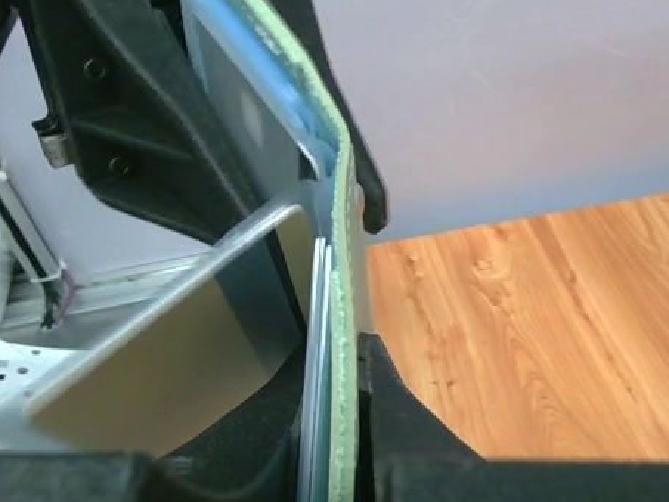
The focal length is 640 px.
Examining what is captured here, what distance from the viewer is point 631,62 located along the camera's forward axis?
2.275ft

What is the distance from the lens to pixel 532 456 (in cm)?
54.7

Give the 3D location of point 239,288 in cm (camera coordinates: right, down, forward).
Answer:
(-1.6, 0.6, 10.8)

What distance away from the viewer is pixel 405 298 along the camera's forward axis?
0.700 metres

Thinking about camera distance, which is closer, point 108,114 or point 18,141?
point 108,114

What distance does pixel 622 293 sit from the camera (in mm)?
670

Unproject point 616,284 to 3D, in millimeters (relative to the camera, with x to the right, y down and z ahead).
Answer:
(311, 37, 680)

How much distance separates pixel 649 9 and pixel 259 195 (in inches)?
26.00

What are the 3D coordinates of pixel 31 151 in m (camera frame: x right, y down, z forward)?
(-0.304, -0.100, 0.658)

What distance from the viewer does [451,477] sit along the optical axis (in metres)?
0.033

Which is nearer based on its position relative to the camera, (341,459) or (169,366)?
(341,459)

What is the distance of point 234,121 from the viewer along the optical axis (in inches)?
5.85

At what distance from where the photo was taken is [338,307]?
94 millimetres

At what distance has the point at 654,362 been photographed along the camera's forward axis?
0.601 metres

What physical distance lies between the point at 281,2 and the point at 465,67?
1.746ft

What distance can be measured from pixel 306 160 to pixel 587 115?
2.292 feet

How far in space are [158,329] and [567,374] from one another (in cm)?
57.4

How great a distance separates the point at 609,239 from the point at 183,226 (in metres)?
0.659

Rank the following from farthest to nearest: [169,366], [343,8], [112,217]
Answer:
[112,217], [343,8], [169,366]

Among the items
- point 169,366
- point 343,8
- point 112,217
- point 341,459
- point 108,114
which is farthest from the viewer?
point 112,217

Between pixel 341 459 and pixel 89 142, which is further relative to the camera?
pixel 89 142

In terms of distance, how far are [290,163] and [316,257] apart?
0.029 meters

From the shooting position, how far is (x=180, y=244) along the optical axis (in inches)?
30.17
